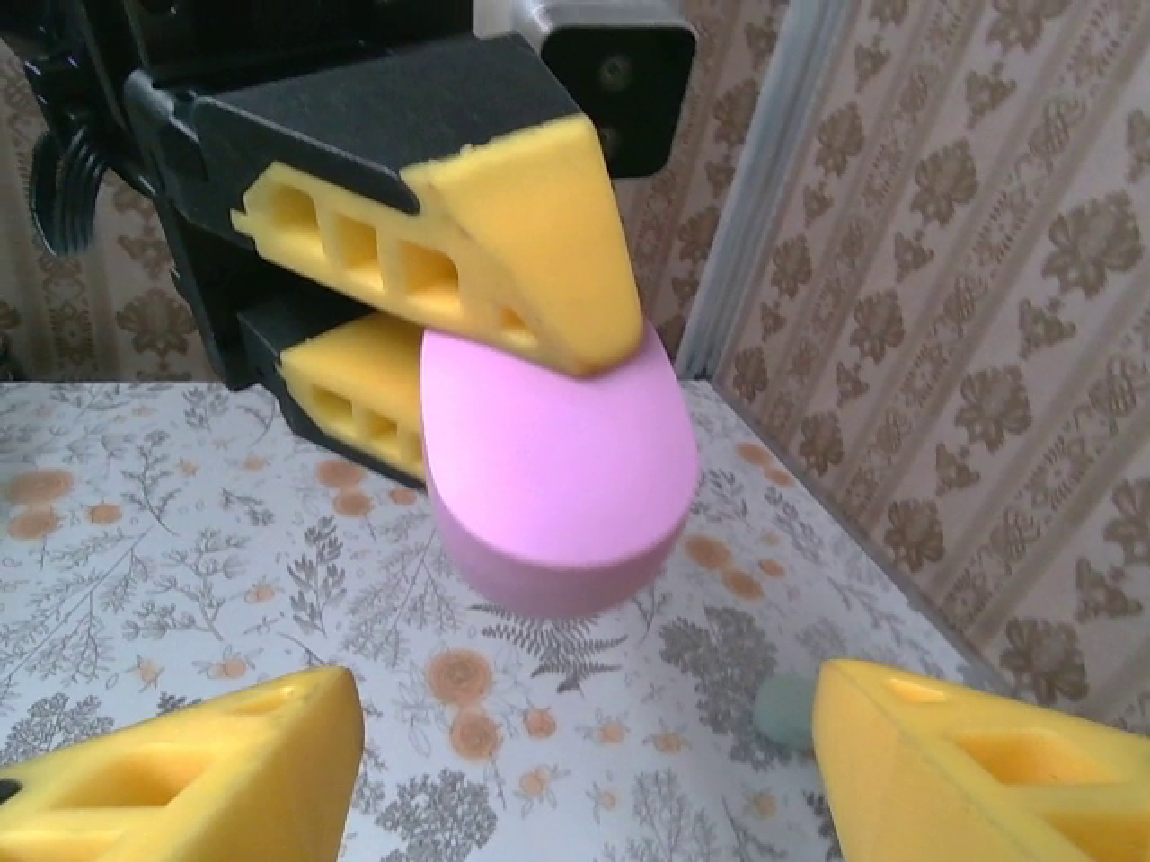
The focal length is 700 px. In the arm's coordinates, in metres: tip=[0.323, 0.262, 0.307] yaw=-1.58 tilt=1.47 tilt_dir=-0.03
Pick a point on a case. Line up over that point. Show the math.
Case: pixel (557, 467)
Where the gripper would land: below the picture
Error right in the picture: about -0.009 m
Error up in the picture: about 0.019 m
Picture right, in the arm's axes = (cos(yaw), sin(yaw)) = (cos(-1.58), sin(-1.58)) = (-0.009, -1.000)
Picture up, in the arm's axes = (-sin(yaw), cos(yaw)) = (1.000, -0.009)
Move = error right * picture right + error up * picture up = -0.009 * (-0.009, -1.000) + 0.019 * (1.000, -0.009) = (0.019, 0.009) m
Goal = tip + move = (0.323, 0.262) + (0.019, 0.009) = (0.342, 0.271) m
Length of the move = sqrt(0.019^2 + 0.009^2) = 0.021 m
Lined up to begin with (within 0.02 m)? 0.021 >= 0.02, so no
